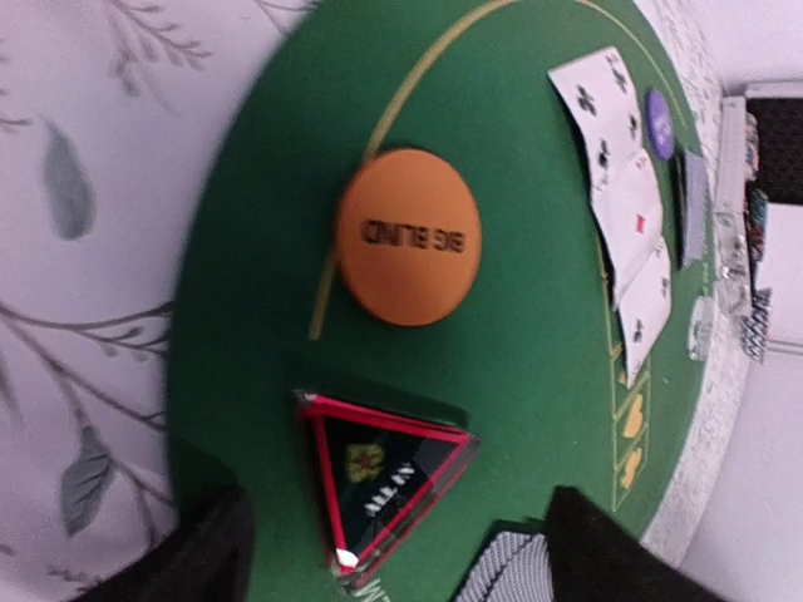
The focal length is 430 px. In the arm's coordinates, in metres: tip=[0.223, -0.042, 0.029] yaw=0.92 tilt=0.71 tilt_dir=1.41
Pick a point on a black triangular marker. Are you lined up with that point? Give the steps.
Black triangular marker: at (383, 474)
Where the gripper would land, going straight down: (356, 478)
Offset right in the picture ≈ 0.009 m
Offset up in the picture ≈ -0.002 m
Picture right, in the arm's axes = (cos(yaw), sin(yaw)) = (cos(0.92), sin(0.92)) = (0.606, 0.796)
Picture up, in the arm's axes = (-sin(yaw), cos(yaw)) = (-0.796, 0.606)
Move = offset right × picture right + offset up × picture up = 0.009 × (0.606, 0.796) + (-0.002) × (-0.796, 0.606) = (0.007, 0.006) m
New position = tip + move = (0.223, -0.042) + (0.007, 0.006) = (0.230, -0.036) m
Length of the move = √(0.007² + 0.006²) = 0.009 m
Lined up (within 0.02 m)? 0.009 < 0.02, so yes
